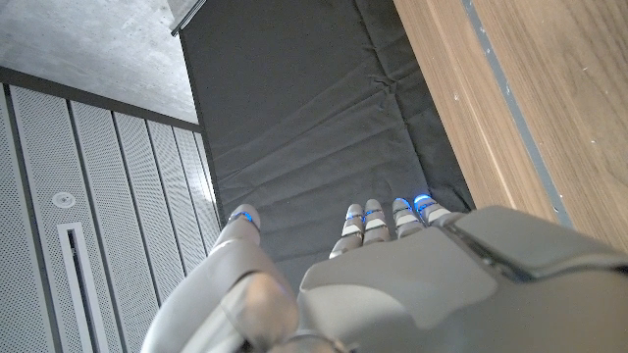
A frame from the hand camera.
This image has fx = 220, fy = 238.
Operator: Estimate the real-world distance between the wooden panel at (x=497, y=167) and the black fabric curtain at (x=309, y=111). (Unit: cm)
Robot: 55.4
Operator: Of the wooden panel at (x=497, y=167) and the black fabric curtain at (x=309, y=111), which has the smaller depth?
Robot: wooden panel
